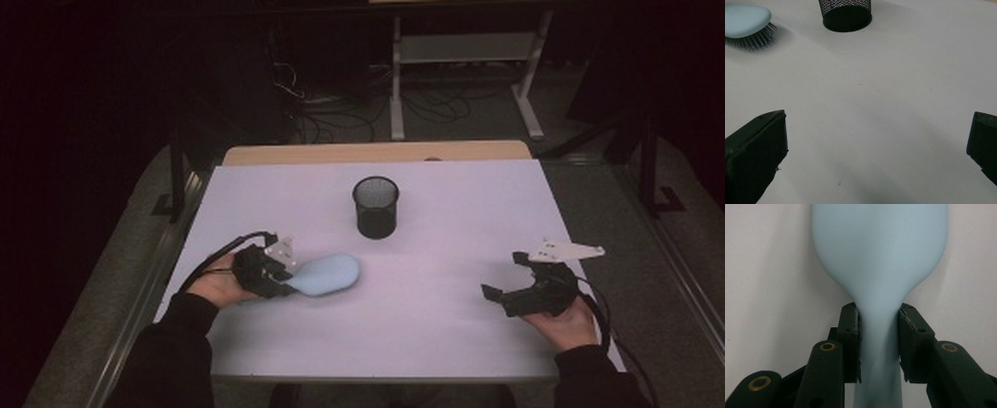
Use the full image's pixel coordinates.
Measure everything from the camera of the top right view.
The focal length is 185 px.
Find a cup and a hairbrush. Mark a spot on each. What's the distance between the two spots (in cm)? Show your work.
Cup: at (845, 14), depth ≈ 27.9 cm
Hairbrush: at (738, 21), depth ≈ 26.2 cm
Difference across the image ≈ 15.3 cm
Depth difference = 27.9 − 26.2 = 1.7 cm
Total distance = √(difference across the image² + depth difference²) = √(15.3² + 1.7²) = 15.4 cm
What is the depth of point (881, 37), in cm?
26.8
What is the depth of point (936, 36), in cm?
26.0
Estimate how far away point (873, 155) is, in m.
0.158
